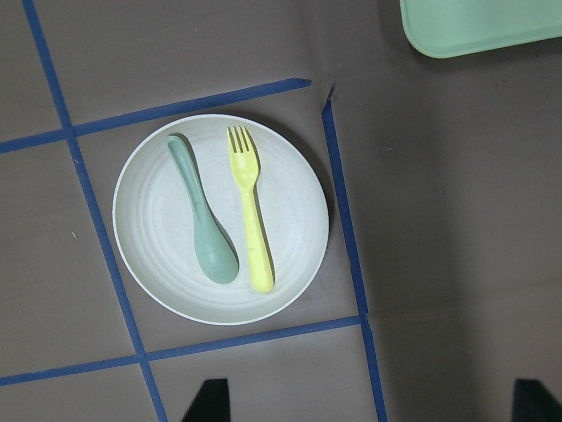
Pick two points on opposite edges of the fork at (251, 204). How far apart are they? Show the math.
Physical size ≈ 15.7 cm
Edge pixels: (238, 127), (266, 291)
Size in pixels = √((266 − 238)² + (291 − 127)²) = 166 px
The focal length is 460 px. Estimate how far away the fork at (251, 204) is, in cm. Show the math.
Distance from the camera = focal length × physical size ÷ size in pixels = 460 × 15.7 ÷ 166 = 43.5 cm
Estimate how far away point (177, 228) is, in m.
0.46
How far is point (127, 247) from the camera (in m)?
0.45
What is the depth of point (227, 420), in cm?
14.5
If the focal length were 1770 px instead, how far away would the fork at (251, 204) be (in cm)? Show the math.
Distance from the camera = focal length × physical size ÷ size in pixels = 1770 × 15.7 ÷ 166 = 167.4 cm
